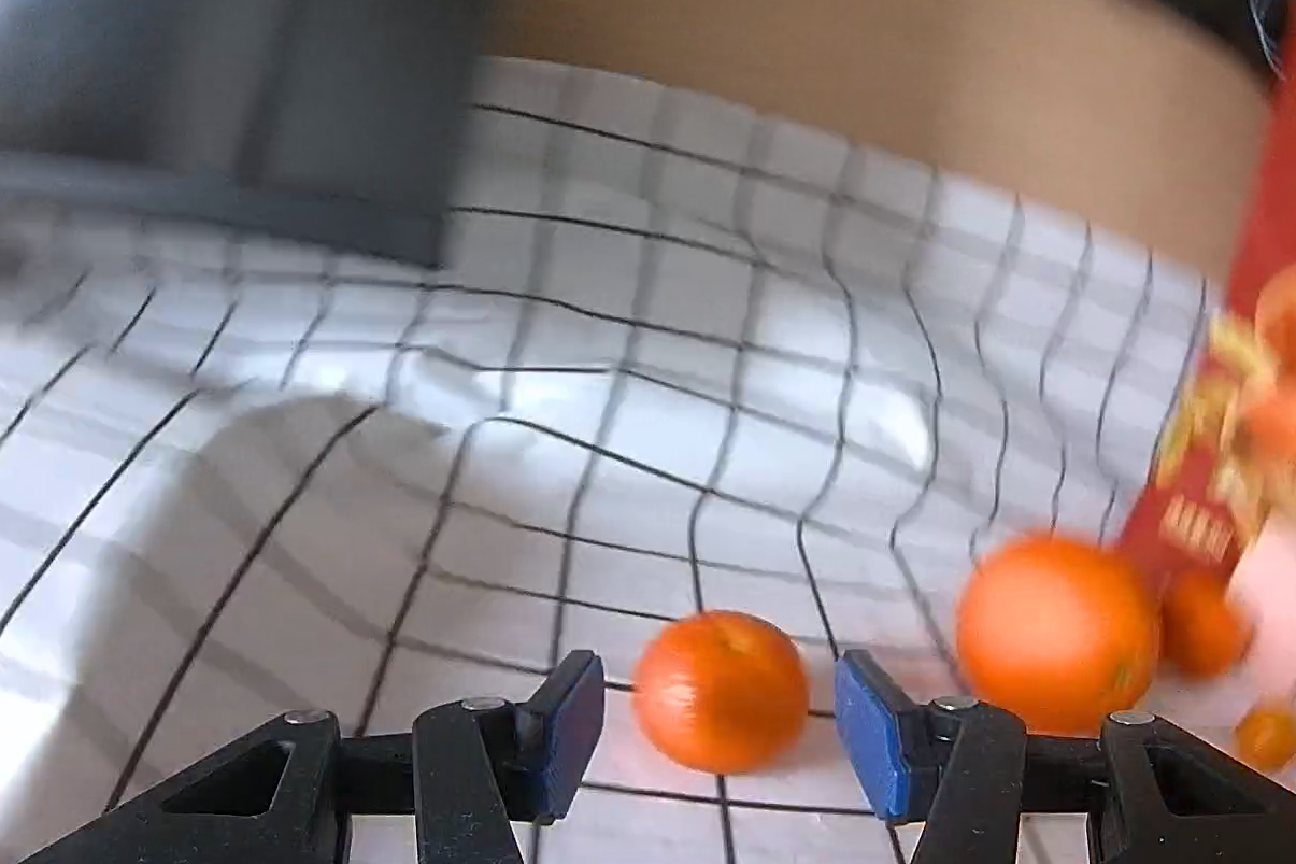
When the big orange at column 722, row 687 is moved to the tiny orange at column 1206, row 628, does it go right or left in the photo? right
How does the big orange at column 722, row 687 compare with the tiny orange at column 1206, row 628 in distance from the camera? Answer closer or farther. closer
In this gripper camera view, is the big orange at column 722, row 687 too wide to fit between fingers that open to 20 mm? Yes
